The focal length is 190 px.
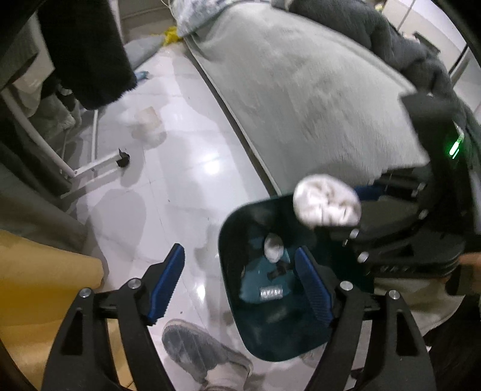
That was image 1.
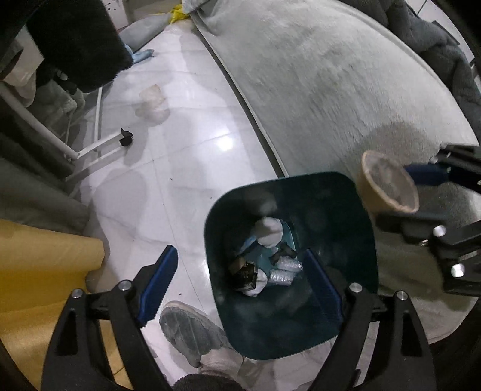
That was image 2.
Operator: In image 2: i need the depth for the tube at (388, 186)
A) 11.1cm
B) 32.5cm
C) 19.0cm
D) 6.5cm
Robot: A) 11.1cm
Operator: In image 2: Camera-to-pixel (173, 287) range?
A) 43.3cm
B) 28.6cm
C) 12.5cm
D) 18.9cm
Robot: A) 43.3cm
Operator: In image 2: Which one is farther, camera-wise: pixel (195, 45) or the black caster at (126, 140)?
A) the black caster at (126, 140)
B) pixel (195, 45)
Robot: B) pixel (195, 45)
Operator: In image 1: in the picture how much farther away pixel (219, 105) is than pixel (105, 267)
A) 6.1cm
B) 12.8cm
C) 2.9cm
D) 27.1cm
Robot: D) 27.1cm
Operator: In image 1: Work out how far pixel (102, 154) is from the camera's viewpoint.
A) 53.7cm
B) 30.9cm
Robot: A) 53.7cm
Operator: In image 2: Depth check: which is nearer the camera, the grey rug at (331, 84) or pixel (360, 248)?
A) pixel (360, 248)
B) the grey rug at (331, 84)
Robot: B) the grey rug at (331, 84)
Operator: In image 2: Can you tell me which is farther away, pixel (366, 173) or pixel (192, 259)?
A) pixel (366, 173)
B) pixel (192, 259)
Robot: B) pixel (192, 259)
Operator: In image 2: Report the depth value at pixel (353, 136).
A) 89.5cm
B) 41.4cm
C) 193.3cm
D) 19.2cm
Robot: D) 19.2cm
